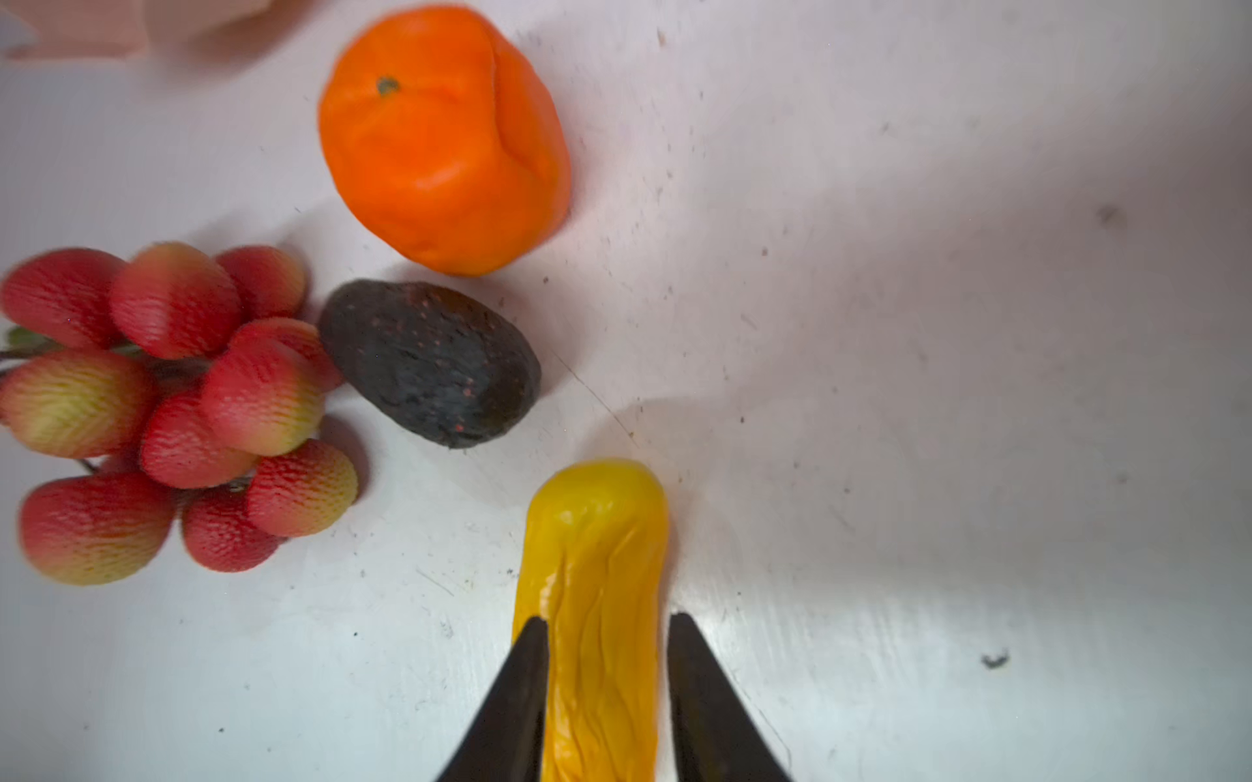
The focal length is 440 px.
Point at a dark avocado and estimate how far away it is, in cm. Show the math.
Pixel: (432, 356)
Endpoints: (389, 416), (466, 296)
Apparent size = sqrt((466 - 389)^2 + (416 - 296)^2) = 143 px
Actual size ≈ 4.5 cm
Distance = focal length * actual size / apparent size = 440 * 4.5 / 143 = 13.8 cm
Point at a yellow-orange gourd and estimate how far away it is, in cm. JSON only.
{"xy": [597, 519], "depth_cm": 13.2}
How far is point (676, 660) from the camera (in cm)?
8.3
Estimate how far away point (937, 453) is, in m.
0.14
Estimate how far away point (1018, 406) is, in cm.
13.0
